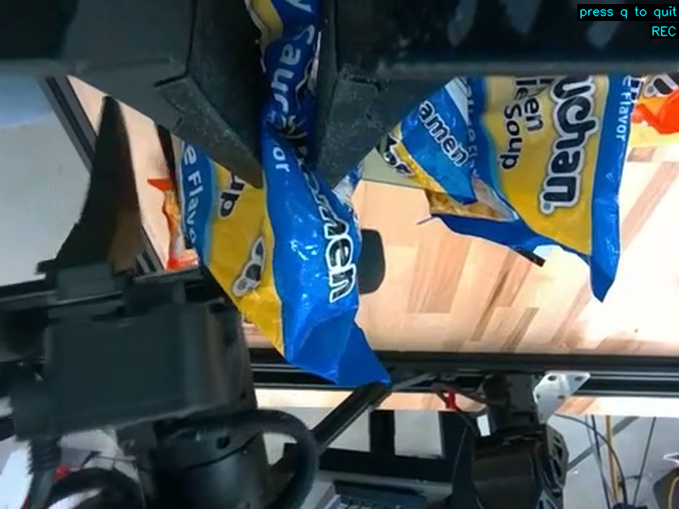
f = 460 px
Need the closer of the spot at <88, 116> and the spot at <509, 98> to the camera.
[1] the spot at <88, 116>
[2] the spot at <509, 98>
[2]
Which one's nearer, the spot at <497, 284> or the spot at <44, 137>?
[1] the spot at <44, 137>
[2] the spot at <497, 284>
[2]
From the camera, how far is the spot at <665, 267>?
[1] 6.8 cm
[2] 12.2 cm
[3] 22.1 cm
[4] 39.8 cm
[4]
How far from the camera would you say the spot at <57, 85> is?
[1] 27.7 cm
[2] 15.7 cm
[1]
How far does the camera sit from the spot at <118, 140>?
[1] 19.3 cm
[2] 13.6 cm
[1]
